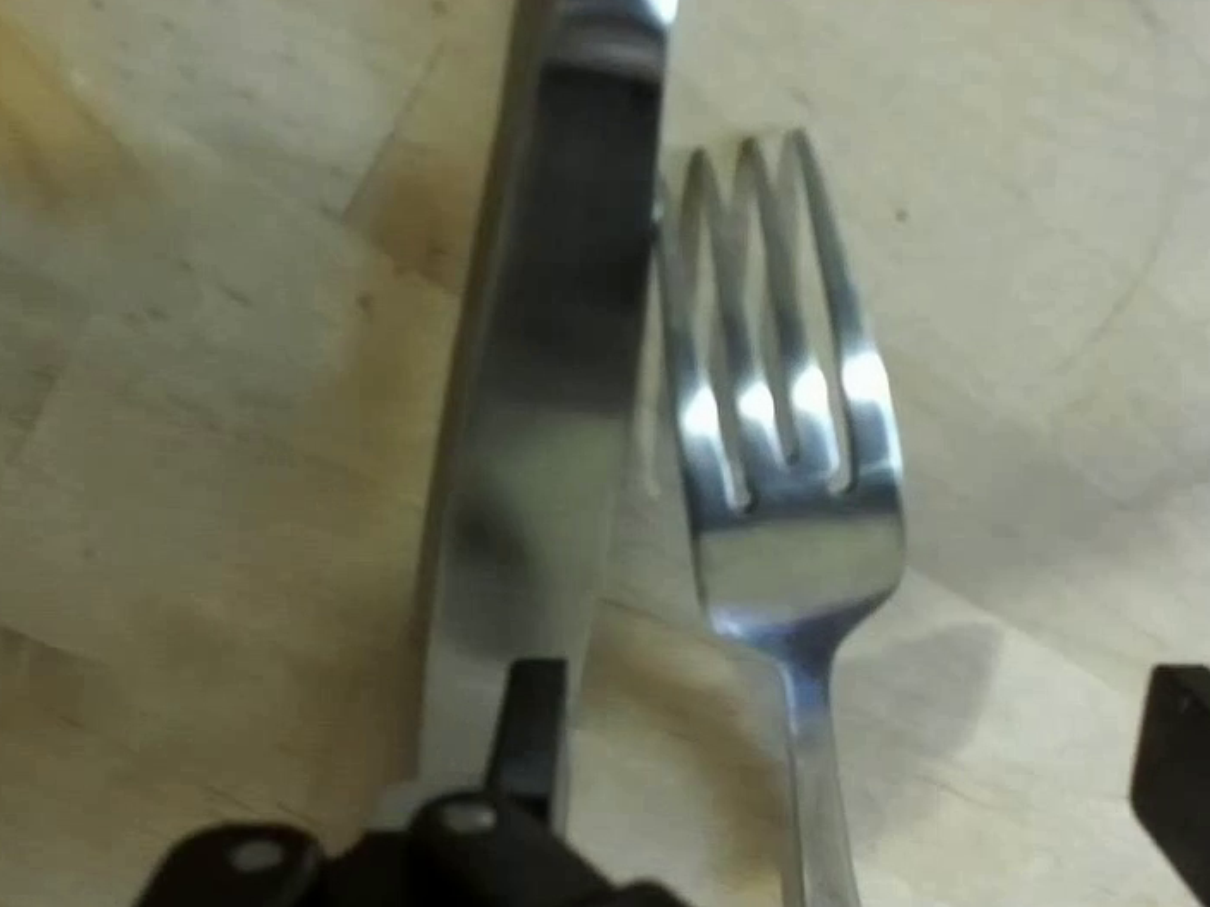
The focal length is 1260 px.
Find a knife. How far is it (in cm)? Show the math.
Position in the image: (537, 423)
Edge pixels: (450, 377), (635, 408)
Size in pixels = sqrt((635 - 450)^2 + (408 - 377)^2) = 188 px
Physical size: about 2.3 cm
Depth = focal length * physical size / size in pixels = 1260 * 2.3 / 188 = 15.4 cm
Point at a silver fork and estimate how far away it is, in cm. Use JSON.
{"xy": [798, 553], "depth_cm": 15.8}
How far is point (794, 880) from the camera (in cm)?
20.3
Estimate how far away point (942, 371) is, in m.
0.16
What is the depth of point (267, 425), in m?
0.16
